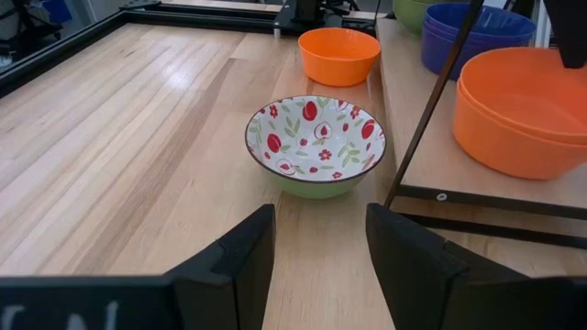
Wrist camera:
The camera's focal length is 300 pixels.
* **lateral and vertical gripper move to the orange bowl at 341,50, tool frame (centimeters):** right by 6, then up by 7
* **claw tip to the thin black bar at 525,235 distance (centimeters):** 24
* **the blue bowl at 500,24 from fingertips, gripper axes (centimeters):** right by 24, then up by 10, then forward by 31
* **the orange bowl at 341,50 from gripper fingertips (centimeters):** 42
